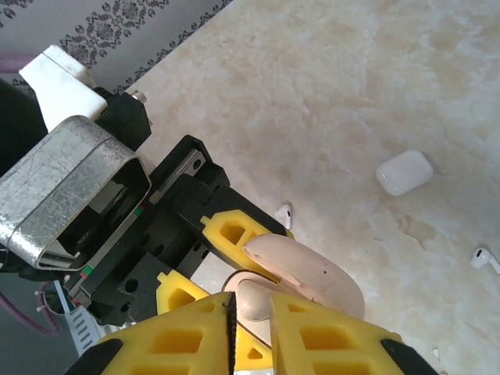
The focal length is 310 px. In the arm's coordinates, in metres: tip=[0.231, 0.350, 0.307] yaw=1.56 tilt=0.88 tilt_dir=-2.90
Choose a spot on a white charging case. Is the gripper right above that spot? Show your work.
White charging case: pixel (404, 172)
Where the gripper would land: (325, 315)
Gap right in the image ≈ 0.109 m
Gap up in the image ≈ 0.157 m
Image right, in the arm's axes = (cos(yaw), sin(yaw)) = (cos(1.56), sin(1.56)) = (0.011, 1.000)
Image up, in the arm's axes = (-sin(yaw), cos(yaw)) = (-1.000, 0.011)
Move = gap right × image right + gap up × image up = 0.109 × (0.011, 1.000) + 0.157 × (-1.000, 0.011) = (-0.156, 0.111) m
Target = tip + move = (0.231, 0.350) + (-0.156, 0.111) = (0.075, 0.461) m
Distance to move = √((-0.156)² + 0.111²) = 0.191 m
Lined up (within 0.02 m)? 0.191 ≥ 0.02, so no
